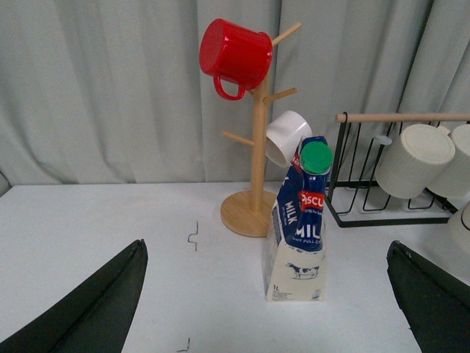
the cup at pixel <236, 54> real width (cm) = 8.8
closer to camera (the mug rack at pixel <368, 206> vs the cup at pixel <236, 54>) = cup
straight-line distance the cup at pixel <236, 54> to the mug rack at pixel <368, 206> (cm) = 37.4
